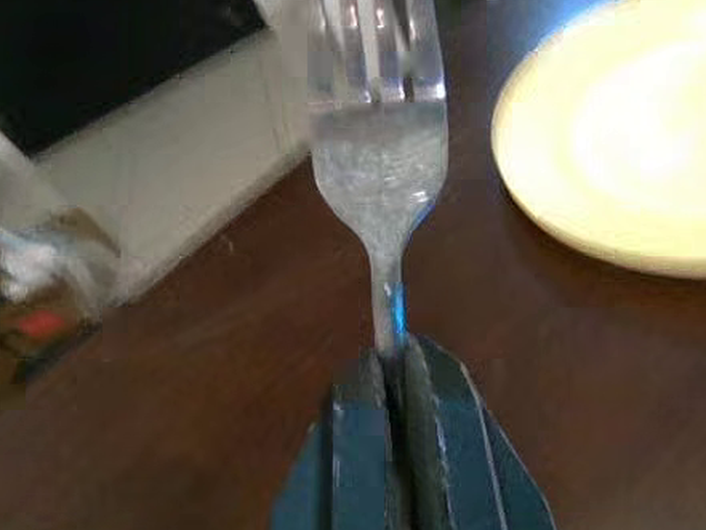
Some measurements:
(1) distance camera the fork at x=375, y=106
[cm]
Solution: 11.7
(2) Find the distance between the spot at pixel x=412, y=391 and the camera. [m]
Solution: 0.090
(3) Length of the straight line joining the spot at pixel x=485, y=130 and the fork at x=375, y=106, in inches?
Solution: 11.8
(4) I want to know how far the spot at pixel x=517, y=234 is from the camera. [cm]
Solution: 33.0
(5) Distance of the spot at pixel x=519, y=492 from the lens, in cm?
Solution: 7.3
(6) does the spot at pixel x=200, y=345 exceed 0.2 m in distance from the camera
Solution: yes
